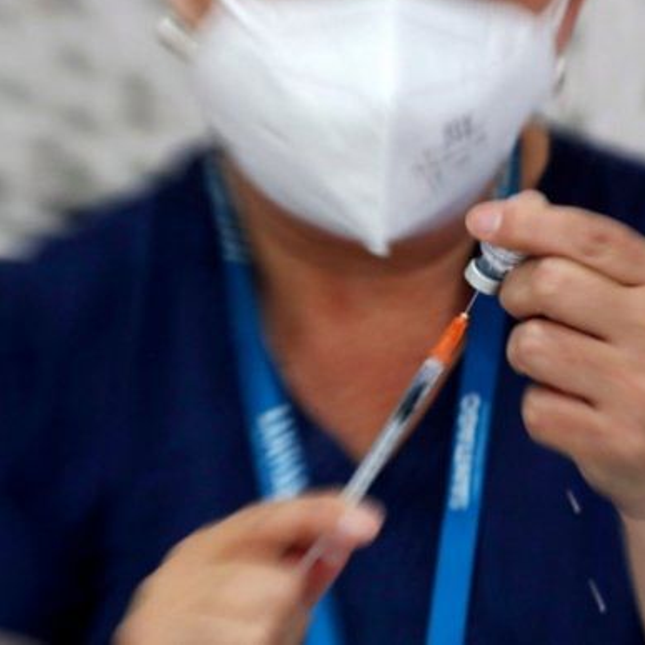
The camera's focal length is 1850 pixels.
Operator: What is the distance between the camera and the syringe at x=400, y=417? Answer in a sentence.
Robot: The syringe at x=400, y=417 sits 65.3 centimeters from the camera.
